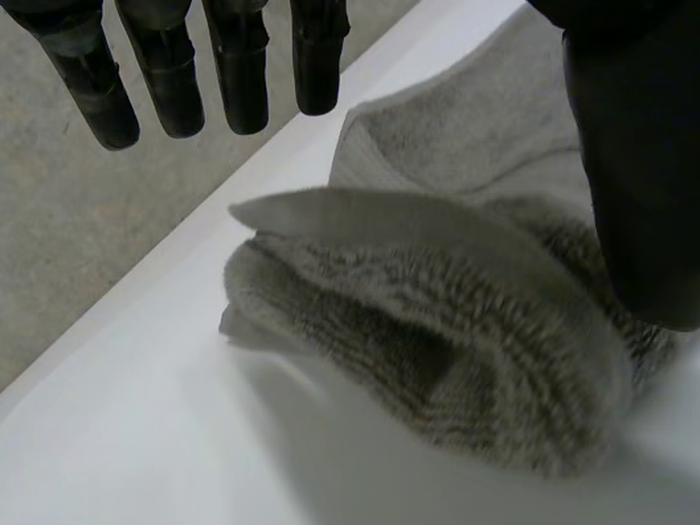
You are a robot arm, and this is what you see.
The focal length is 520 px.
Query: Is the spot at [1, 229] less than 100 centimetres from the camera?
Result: Yes
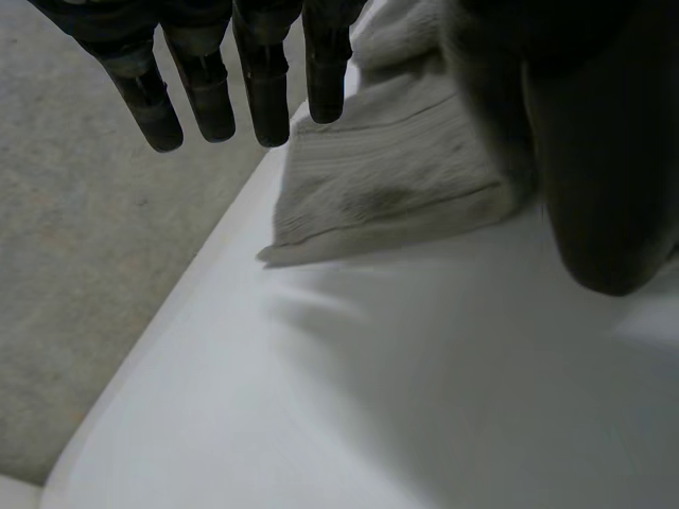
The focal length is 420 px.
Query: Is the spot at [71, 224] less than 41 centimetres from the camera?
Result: No
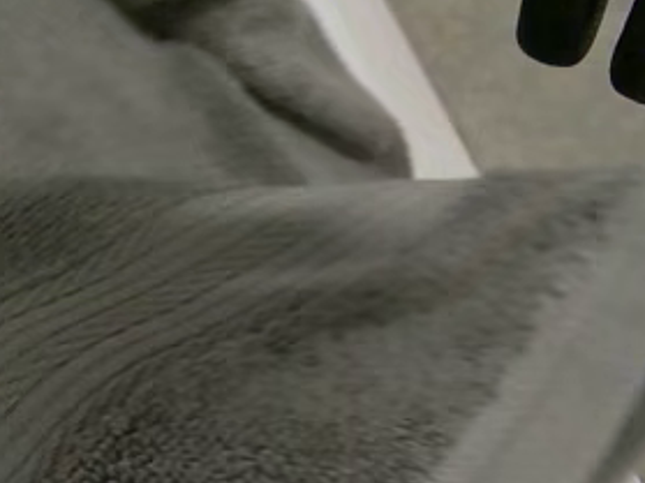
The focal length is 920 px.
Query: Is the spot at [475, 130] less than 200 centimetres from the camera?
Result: Yes
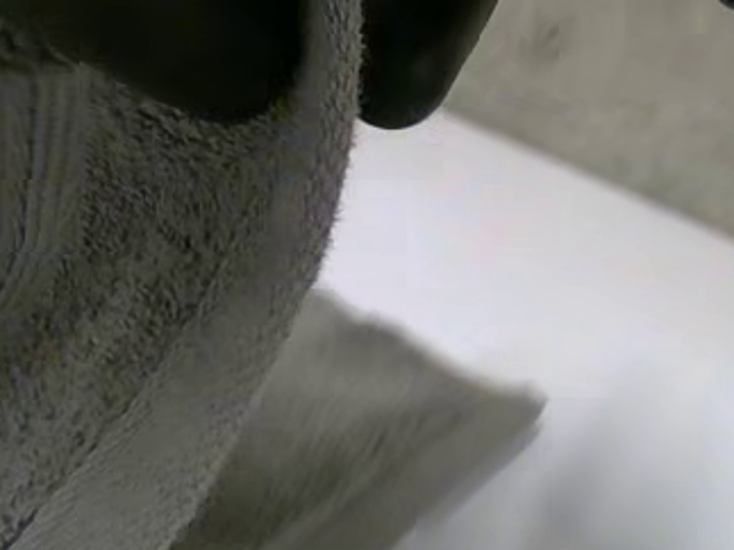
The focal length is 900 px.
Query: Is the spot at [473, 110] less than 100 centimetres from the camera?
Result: Yes
